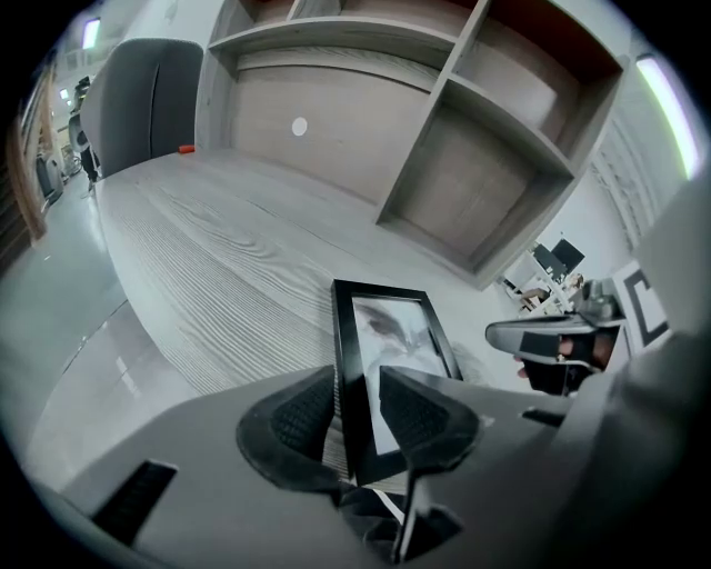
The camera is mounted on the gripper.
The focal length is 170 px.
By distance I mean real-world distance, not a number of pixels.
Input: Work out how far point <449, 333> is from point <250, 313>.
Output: The distance is about 8 inches.
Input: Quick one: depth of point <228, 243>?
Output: It's roughly 6 inches from the lens.
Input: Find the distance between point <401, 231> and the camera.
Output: Maybe 13 inches.
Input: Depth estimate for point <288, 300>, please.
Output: 5 inches or so.
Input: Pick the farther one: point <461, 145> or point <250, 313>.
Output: Point <461, 145> is further.
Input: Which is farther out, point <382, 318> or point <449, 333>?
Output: Point <449, 333> is more distant.
